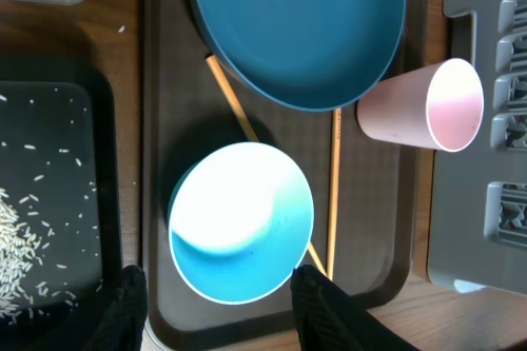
If the black tray at (67, 88) were shoved to the right across the picture, would it head toward the edge or the middle? the middle
To hide the part of the black tray at (67, 88), which half of the photo should you cover, the right or left? left
